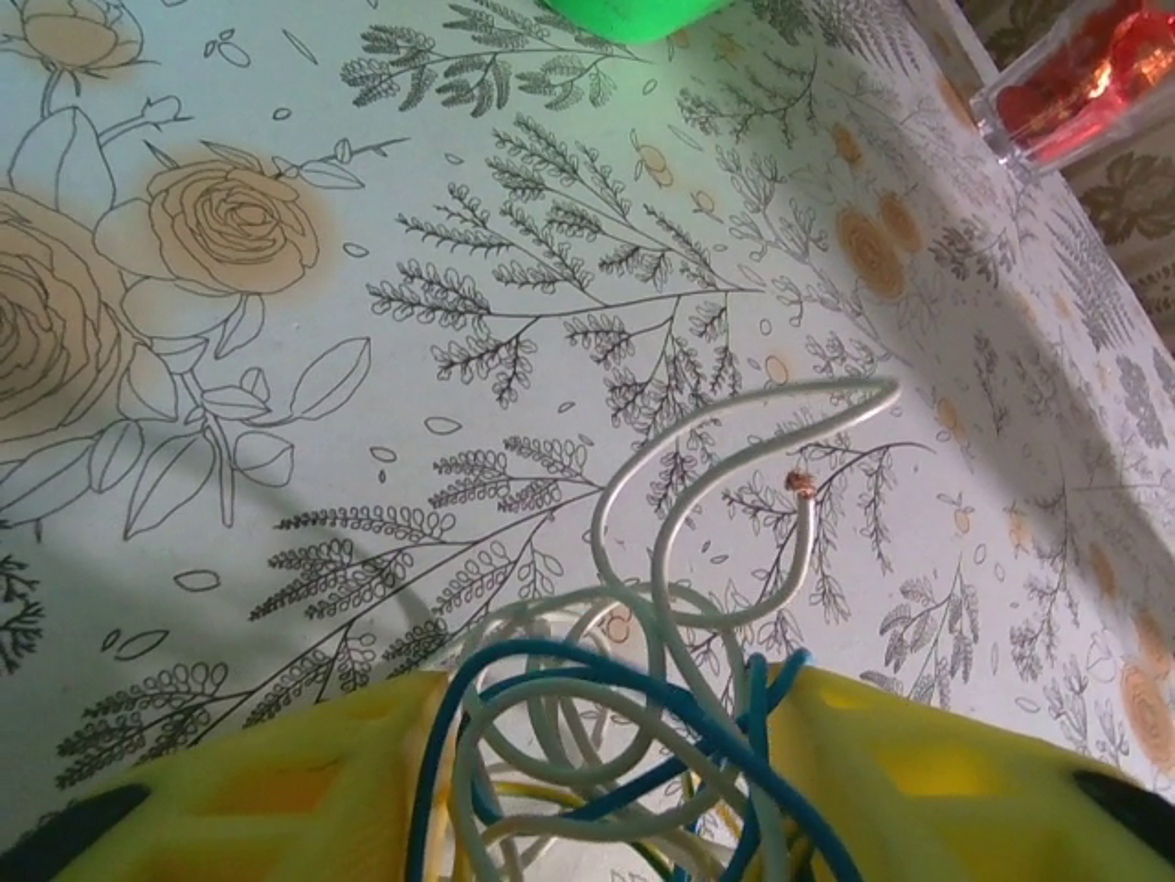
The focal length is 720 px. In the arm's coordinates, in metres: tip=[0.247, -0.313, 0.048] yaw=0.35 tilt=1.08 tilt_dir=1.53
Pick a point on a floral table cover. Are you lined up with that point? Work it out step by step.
Floral table cover: at (364, 274)
Going straight down, the gripper lands at: (560, 714)
Error right in the image ≈ -0.035 m
Error up in the image ≈ 0.077 m
Image right, in the arm's axes = (cos(yaw), sin(yaw)) = (cos(0.35), sin(0.35)) = (0.939, 0.343)
Image up, in the arm's axes = (-sin(yaw), cos(yaw)) = (-0.343, 0.939)
Move = error right * image right + error up * image up = -0.035 * (0.939, 0.343) + 0.077 * (-0.343, 0.939) = (-0.059, 0.060) m
Target = tip + move = (0.247, -0.313) + (-0.059, 0.060) = (0.188, -0.253) m
Length of the move = sqrt((-0.059)^2 + 0.060^2) = 0.084 m
Lined up (within 0.02 m)? 0.084 >= 0.02, so no
